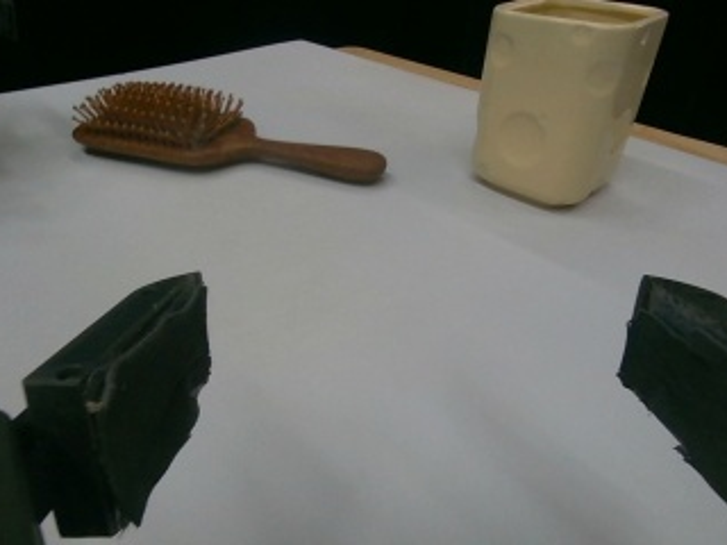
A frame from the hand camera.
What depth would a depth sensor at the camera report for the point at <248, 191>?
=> The camera is 333 mm from the point at <248, 191>.
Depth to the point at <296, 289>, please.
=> About 251 mm from the camera.
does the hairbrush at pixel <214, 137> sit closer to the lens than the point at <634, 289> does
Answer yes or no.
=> no
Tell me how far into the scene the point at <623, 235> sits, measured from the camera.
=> Maybe 295 mm.
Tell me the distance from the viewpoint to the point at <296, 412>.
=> It's roughly 191 mm from the lens.
